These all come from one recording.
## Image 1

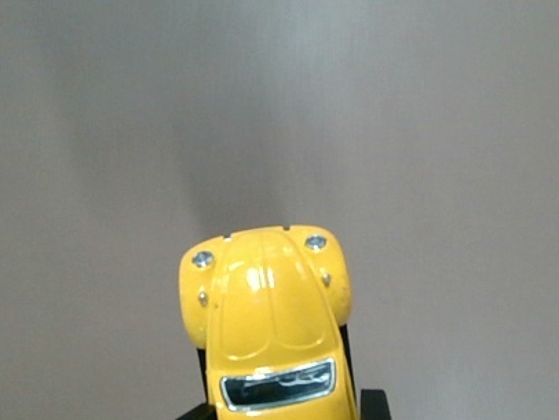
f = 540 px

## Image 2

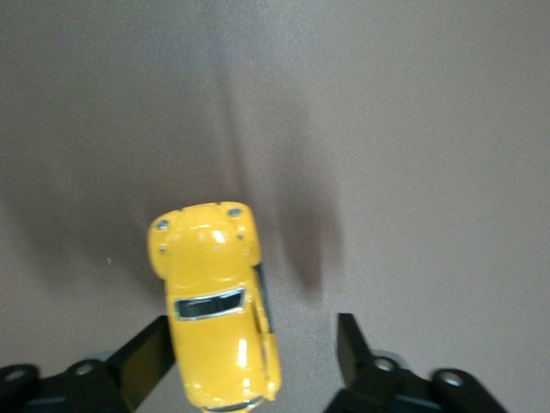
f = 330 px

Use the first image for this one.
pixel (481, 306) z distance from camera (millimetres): 283
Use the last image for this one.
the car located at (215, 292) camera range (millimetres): 129
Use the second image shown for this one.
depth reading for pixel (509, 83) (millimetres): 161
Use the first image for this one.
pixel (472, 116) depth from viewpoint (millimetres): 287
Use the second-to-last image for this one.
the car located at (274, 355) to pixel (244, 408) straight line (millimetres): 16
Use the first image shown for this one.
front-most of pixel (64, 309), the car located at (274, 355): car located at (274, 355)
